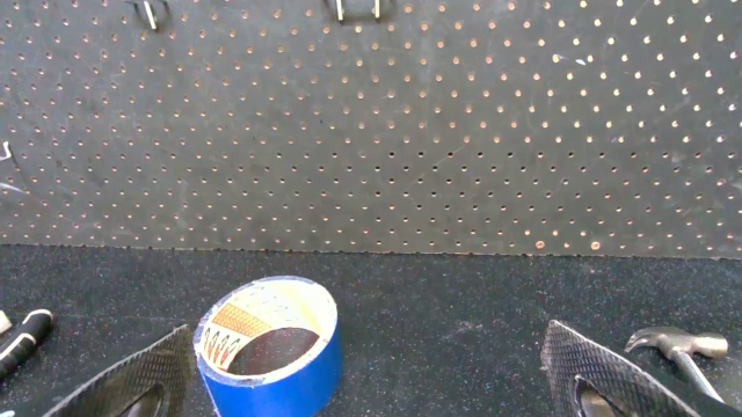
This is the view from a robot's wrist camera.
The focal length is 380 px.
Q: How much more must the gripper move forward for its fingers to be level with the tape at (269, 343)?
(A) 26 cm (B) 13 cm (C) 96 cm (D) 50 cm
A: B
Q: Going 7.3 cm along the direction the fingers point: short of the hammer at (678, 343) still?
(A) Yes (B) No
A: A
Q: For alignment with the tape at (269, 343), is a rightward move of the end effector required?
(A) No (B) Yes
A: A
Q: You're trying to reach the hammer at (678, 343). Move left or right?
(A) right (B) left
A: A
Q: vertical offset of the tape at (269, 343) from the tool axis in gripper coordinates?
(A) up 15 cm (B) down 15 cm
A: B
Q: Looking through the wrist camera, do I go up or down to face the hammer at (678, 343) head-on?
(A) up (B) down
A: B
